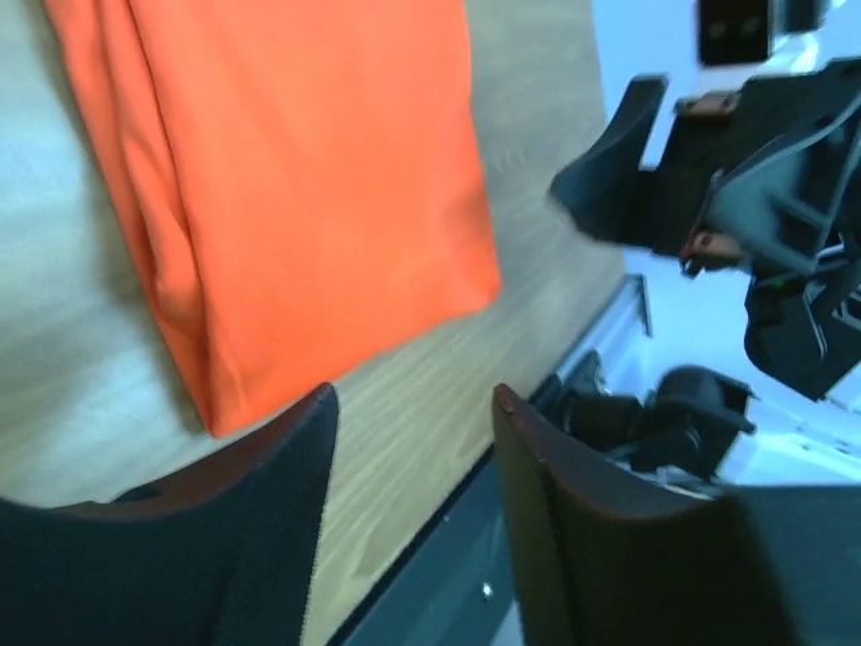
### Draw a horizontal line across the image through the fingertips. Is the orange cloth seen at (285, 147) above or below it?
above

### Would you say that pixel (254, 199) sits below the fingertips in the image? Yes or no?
no

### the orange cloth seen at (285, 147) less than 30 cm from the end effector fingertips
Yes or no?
yes

